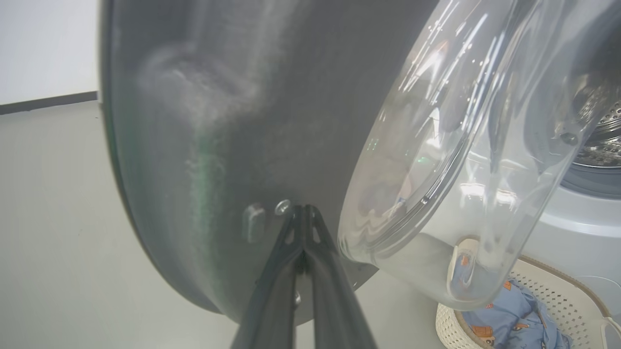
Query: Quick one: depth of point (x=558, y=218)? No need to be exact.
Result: Approximately 42 centimeters.
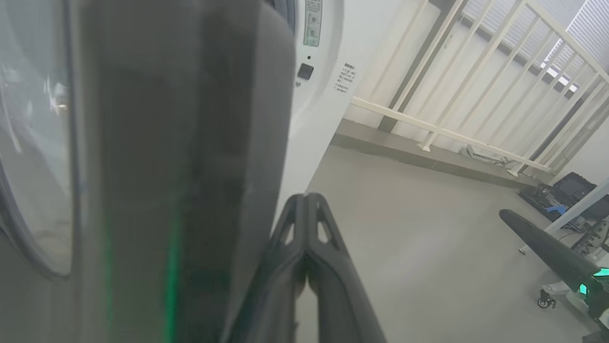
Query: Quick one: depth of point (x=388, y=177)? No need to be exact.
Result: Approximately 147 centimeters.
